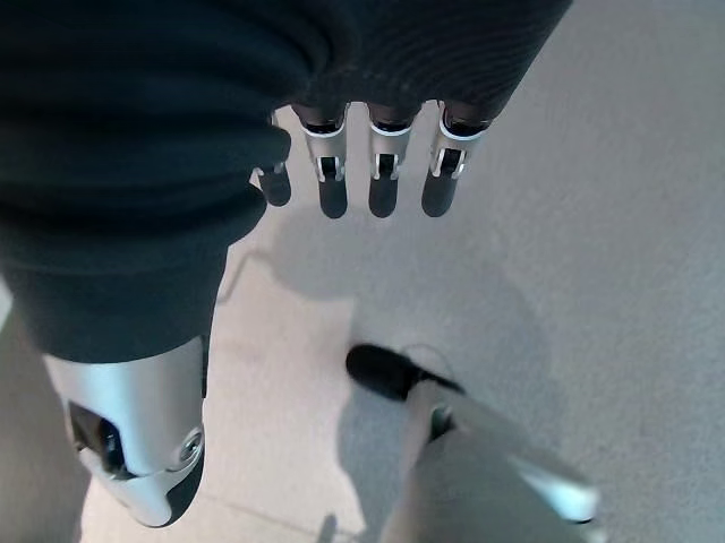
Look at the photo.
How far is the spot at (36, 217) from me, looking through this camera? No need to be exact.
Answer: Around 8 cm
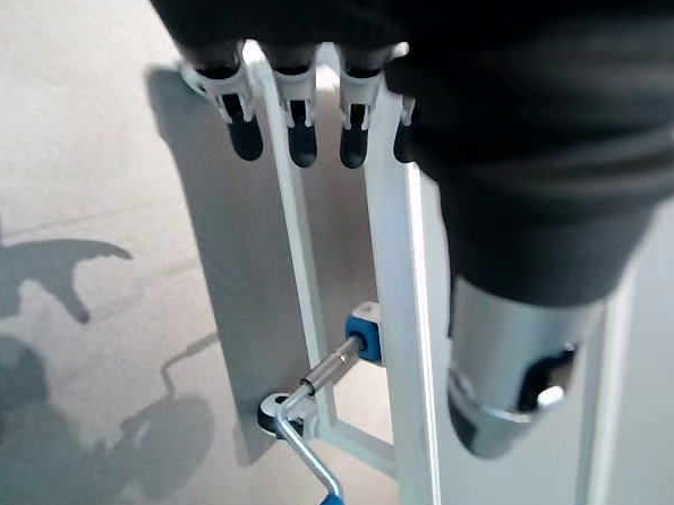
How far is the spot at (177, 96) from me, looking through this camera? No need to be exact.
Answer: Around 63 cm
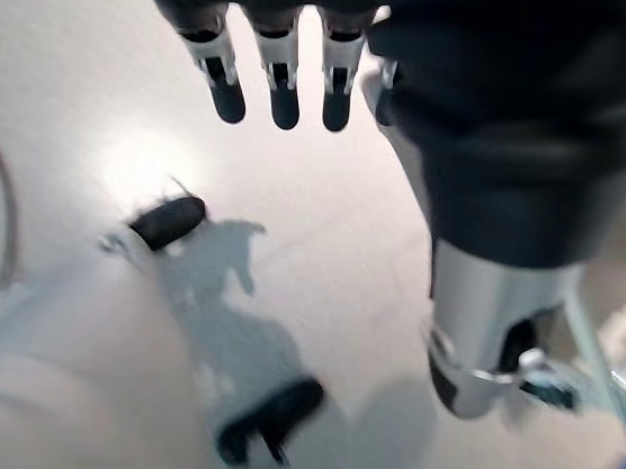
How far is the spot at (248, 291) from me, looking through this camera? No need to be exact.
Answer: Around 60 cm
